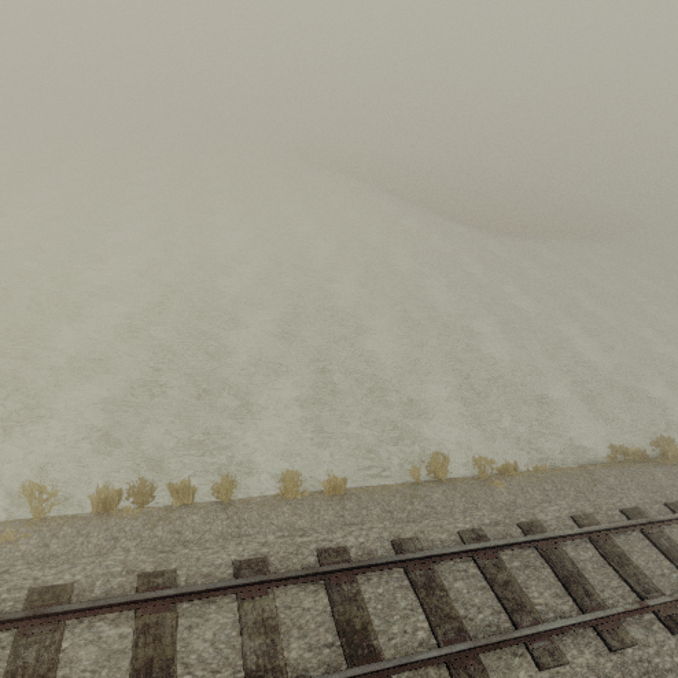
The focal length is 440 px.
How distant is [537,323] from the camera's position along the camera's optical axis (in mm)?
21862

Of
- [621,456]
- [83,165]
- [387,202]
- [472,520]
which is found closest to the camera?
[472,520]

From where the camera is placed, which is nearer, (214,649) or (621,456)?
(214,649)

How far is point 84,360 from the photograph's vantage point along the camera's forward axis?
12.7 metres

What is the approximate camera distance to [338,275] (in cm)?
2297

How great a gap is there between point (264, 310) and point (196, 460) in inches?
343

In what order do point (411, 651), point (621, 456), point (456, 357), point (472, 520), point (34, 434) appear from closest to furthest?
point (411, 651) < point (472, 520) < point (34, 434) < point (621, 456) < point (456, 357)

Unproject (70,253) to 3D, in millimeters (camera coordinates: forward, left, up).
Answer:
(19670, 11887, 3724)

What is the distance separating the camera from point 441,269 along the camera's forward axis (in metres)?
27.0

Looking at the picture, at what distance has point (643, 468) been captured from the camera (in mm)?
11635

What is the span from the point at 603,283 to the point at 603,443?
21.7 metres

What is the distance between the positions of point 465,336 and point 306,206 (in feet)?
71.8

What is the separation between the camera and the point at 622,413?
50.6 ft

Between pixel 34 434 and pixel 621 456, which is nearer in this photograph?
pixel 34 434

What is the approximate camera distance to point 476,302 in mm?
22903

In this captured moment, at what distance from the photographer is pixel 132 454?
9.73 m

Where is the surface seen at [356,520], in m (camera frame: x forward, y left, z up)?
(8.21, -0.33, -3.53)

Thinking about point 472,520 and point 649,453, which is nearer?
point 472,520

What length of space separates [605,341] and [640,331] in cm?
388
